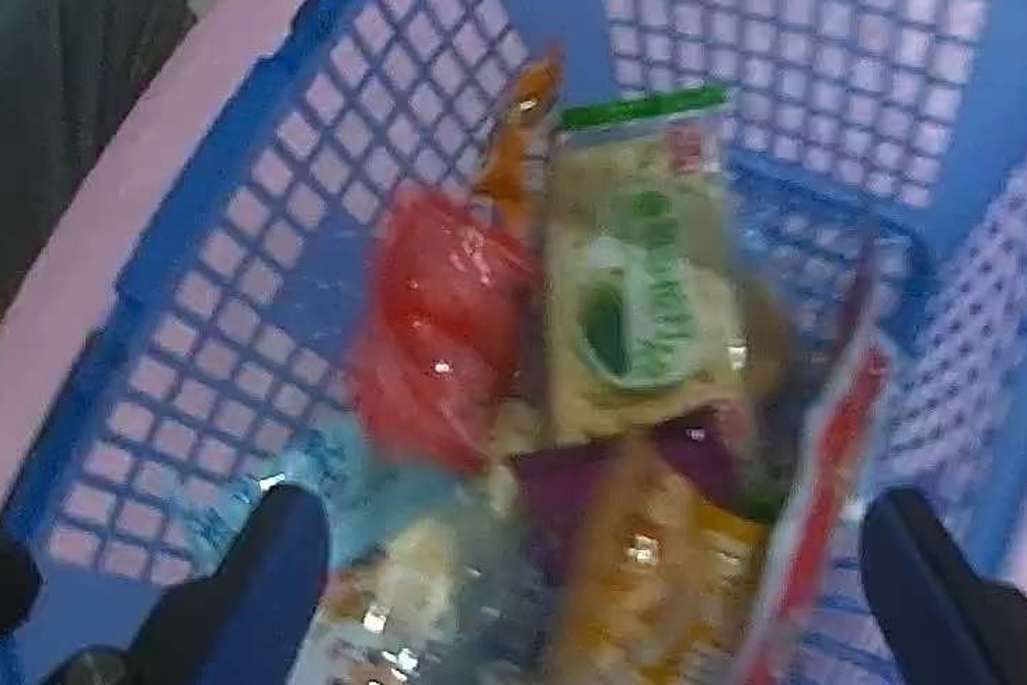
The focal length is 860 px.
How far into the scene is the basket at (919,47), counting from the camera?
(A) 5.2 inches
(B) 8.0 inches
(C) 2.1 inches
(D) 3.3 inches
B
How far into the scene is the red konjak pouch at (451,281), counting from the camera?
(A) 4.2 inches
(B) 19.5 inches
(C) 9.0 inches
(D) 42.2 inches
C
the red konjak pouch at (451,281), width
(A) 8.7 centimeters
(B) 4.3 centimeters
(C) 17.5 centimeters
B
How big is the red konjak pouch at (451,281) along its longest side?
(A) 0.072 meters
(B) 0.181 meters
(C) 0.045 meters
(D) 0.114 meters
A
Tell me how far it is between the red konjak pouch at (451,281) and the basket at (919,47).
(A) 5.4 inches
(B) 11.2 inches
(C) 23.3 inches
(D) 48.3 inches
A
